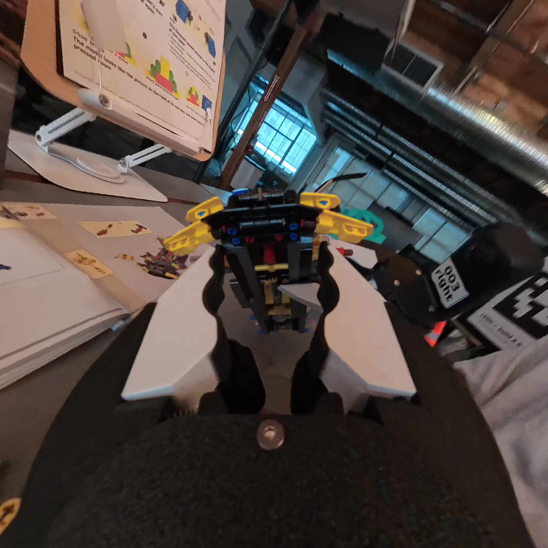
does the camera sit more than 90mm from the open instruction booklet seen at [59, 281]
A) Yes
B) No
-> A) Yes
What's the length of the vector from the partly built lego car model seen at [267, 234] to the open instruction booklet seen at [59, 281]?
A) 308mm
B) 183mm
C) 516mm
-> B) 183mm
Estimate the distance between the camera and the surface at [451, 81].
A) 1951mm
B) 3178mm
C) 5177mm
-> B) 3178mm
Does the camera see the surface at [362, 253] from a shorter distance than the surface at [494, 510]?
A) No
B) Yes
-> A) No
